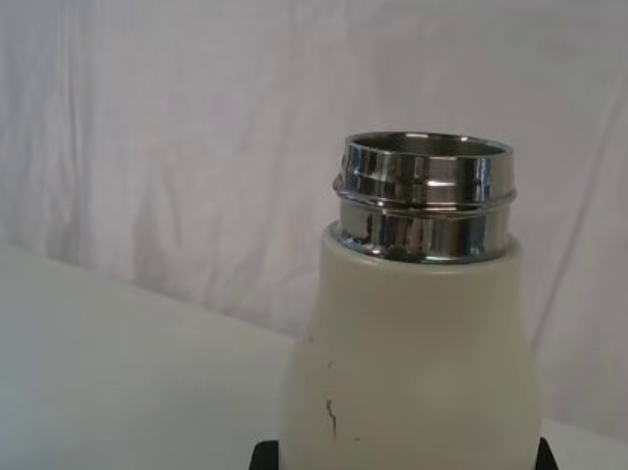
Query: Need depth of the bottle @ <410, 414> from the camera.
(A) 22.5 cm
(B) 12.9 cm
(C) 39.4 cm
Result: B
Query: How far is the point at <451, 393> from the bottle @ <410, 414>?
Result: 1.0 cm.
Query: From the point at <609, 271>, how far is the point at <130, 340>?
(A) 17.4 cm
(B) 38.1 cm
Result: B
